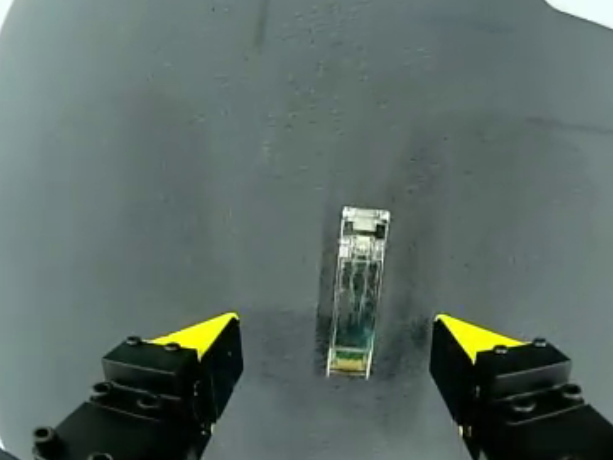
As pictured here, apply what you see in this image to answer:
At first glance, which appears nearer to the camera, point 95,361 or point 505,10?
point 505,10

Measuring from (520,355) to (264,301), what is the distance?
8.1 cm

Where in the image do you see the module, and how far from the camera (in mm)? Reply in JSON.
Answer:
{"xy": [360, 293], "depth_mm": 113}

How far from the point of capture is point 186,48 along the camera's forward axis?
0.118m

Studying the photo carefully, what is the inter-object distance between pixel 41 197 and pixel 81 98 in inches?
1.88

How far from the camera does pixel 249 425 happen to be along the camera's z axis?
0.396 ft

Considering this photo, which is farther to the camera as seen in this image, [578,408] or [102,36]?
[102,36]

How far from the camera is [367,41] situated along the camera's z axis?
0.110 m

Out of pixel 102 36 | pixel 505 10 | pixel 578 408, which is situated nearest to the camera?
pixel 578 408

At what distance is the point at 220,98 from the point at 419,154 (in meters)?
0.072

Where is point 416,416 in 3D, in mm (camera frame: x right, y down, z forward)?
(38, 70, 113)

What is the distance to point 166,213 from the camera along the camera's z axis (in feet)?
0.397

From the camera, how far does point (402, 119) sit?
0.362 feet

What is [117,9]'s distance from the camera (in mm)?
122

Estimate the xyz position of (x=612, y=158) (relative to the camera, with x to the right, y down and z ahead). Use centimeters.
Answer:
(12.1, -2.5, 10.0)

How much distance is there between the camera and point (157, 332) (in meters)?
0.123

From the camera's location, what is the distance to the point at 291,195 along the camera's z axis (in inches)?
4.55

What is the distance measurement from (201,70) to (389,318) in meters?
0.110
